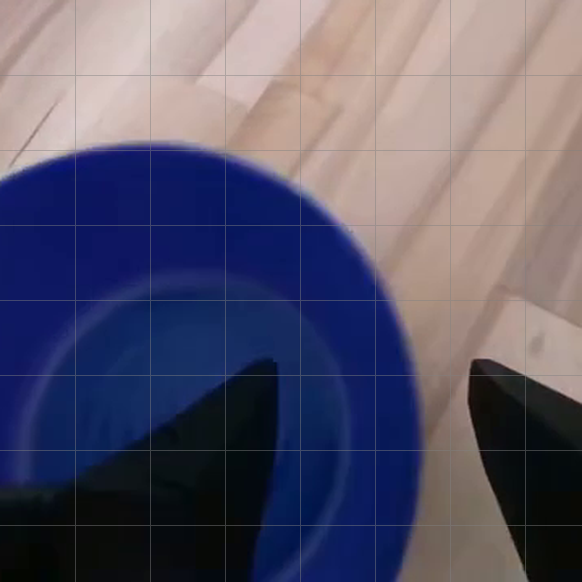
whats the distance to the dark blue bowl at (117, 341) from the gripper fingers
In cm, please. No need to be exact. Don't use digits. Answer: Seven centimetres
